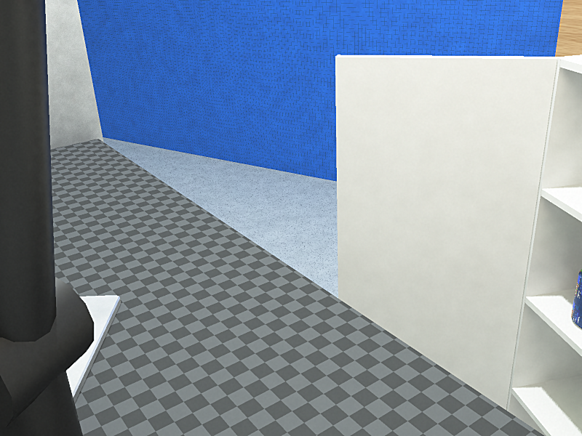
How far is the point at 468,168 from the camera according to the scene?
3.421ft

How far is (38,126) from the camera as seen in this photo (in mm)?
350

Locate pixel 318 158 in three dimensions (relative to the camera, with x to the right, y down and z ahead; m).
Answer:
(0.159, -0.349, 3.452)

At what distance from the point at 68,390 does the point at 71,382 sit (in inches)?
8.68

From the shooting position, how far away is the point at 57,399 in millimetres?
455

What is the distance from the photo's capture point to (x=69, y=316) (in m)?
0.449

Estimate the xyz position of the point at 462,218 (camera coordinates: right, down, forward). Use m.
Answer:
(0.313, 0.001, 1.086)

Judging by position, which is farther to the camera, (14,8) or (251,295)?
(251,295)

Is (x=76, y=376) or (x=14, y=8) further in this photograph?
(x=76, y=376)

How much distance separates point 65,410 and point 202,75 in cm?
340.1

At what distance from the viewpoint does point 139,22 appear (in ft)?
12.458

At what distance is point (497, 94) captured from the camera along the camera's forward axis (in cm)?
97.6

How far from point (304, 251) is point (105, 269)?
1813 mm

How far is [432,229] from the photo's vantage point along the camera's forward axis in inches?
43.75

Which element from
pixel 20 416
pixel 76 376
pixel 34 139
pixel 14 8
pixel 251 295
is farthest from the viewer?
pixel 251 295

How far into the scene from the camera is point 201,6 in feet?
11.432

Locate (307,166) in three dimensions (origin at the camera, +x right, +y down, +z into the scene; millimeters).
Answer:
(97, -304, 3519)

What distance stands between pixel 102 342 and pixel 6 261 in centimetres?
40.4

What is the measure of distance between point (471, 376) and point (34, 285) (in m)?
1.031

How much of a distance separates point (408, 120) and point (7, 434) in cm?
79.6

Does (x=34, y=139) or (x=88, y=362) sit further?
(x=88, y=362)

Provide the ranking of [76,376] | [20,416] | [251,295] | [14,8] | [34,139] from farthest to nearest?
[251,295] > [76,376] > [20,416] > [34,139] > [14,8]

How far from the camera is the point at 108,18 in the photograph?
393.5cm
